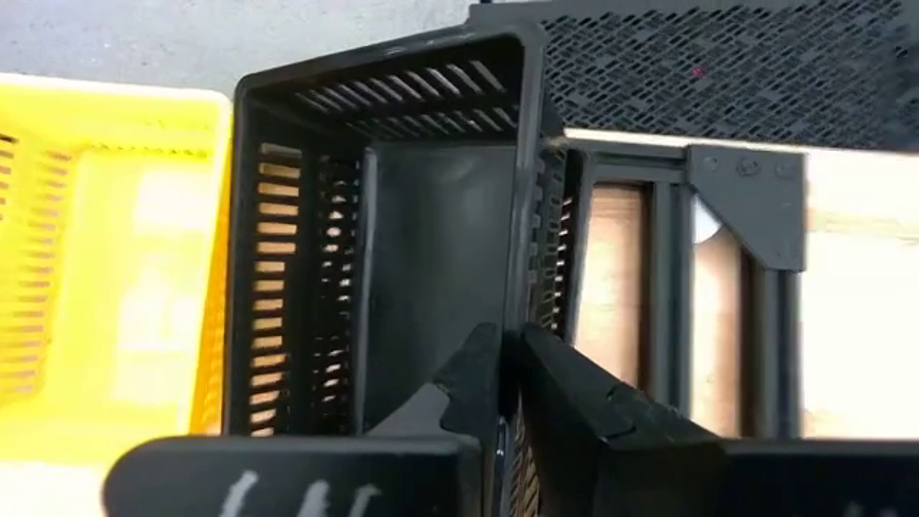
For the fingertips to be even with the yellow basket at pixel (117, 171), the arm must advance 138mm.
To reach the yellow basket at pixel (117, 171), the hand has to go left.
